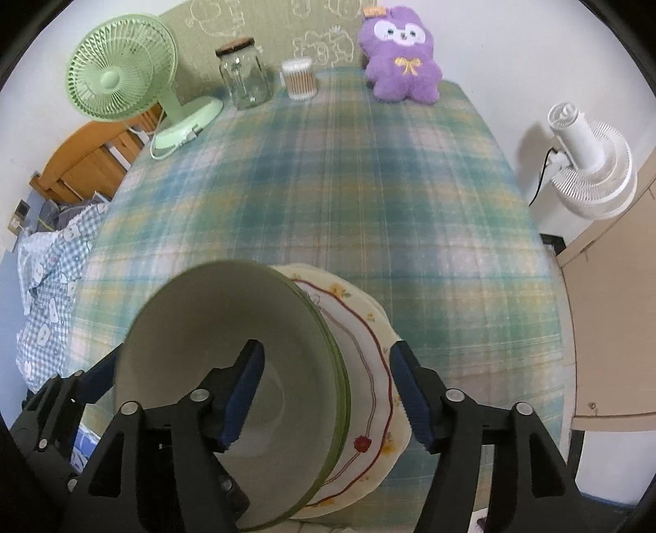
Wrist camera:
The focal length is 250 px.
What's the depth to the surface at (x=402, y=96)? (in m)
0.332 m

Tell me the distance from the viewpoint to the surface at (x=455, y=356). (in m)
0.196 m

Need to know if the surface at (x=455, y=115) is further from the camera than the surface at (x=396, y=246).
yes

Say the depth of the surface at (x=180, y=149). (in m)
0.368 m

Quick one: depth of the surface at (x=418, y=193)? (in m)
0.263 m

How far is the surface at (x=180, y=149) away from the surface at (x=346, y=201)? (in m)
0.348 m

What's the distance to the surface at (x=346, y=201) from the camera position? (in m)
0.269 m

